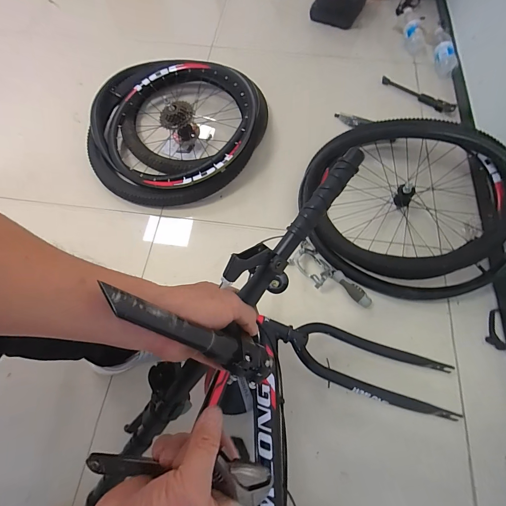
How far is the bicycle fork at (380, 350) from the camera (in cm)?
62.3
